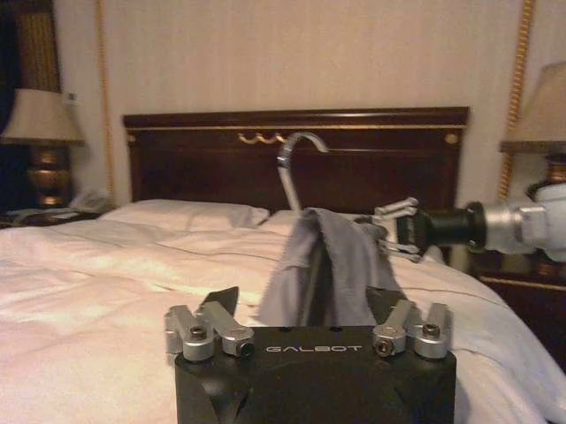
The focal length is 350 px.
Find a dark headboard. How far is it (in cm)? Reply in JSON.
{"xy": [390, 155], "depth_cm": 172.0}
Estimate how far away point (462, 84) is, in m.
1.612
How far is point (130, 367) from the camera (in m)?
0.613
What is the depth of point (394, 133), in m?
1.693
